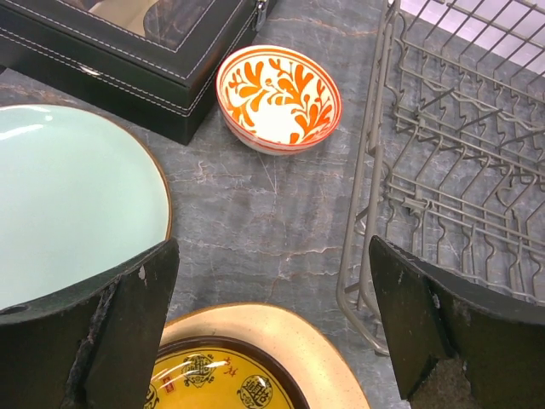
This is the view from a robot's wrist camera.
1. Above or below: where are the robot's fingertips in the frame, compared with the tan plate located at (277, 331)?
Above.
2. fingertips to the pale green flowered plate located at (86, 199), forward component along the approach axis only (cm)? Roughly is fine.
9 centimeters.
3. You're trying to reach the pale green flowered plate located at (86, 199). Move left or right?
Left.
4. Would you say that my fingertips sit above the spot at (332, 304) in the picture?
Yes.
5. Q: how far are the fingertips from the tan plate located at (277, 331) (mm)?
119 millimeters.
